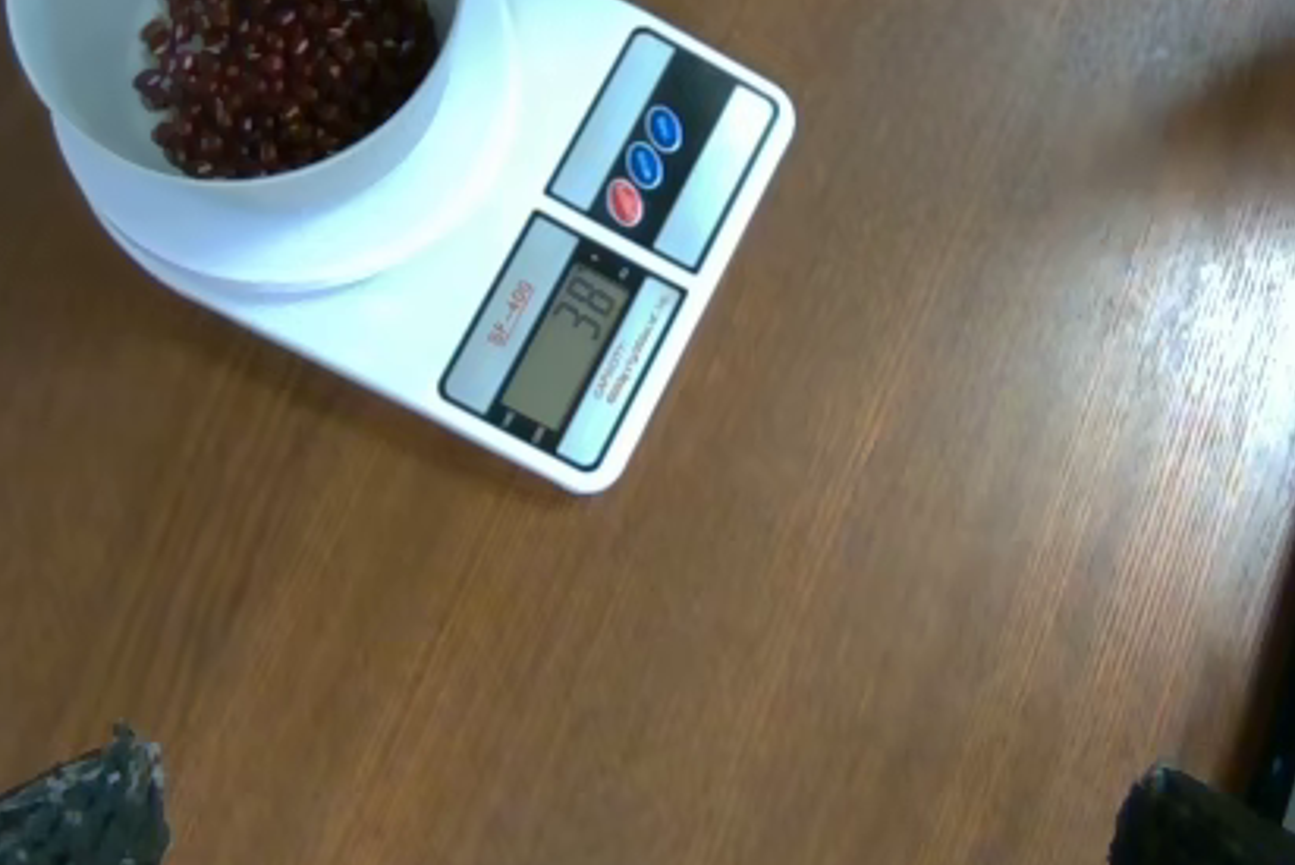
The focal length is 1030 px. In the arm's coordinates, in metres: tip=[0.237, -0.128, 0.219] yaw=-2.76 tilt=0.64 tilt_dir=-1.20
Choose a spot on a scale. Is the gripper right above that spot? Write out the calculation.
Scale: at (595, 300)
Going straight down, the gripper lands at: (644, 699)
Gap right in the picture ≈ -0.017 m
Gap up in the picture ≈ 0.124 m
Picture right, in the arm's axes = (cos(yaw), sin(yaw)) = (cos(-2.76), sin(-2.76)) = (-0.928, -0.372)
Picture up, in the arm's axes = (-sin(yaw), cos(yaw)) = (0.372, -0.928)
Move = gap right · picture right + gap up · picture up = -0.017 · (-0.928, -0.372) + 0.124 · (0.372, -0.928) = (0.062, -0.109) m
Target = tip + move = (0.237, -0.128) + (0.062, -0.109) = (0.299, -0.237) m
Length of the move = √(0.062² + (-0.109)²) = 0.125 m
Lined up (within 0.02 m)? 0.125 ≥ 0.02, so no
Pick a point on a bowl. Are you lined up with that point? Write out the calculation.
Bowl: at (249, 29)
Going straight down, the gripper lands at: (644, 699)
Gap right in the picture ≈ -0.122 m
Gap up in the picture ≈ 0.196 m
Picture right, in the arm's axes = (cos(yaw), sin(yaw)) = (cos(-2.76), sin(-2.76)) = (-0.928, -0.372)
Picture up, in the arm's axes = (-sin(yaw), cos(yaw)) = (0.372, -0.928)
Move = gap right · picture right + gap up · picture up = -0.122 · (-0.928, -0.372) + 0.196 · (0.372, -0.928) = (0.186, -0.137) m
Target = tip + move = (0.237, -0.128) + (0.186, -0.137) = (0.423, -0.265) m
Length of the move = √(0.186² + (-0.137)²) = 0.231 m
Lined up (within 0.02 m)? 0.231 ≥ 0.02, so no
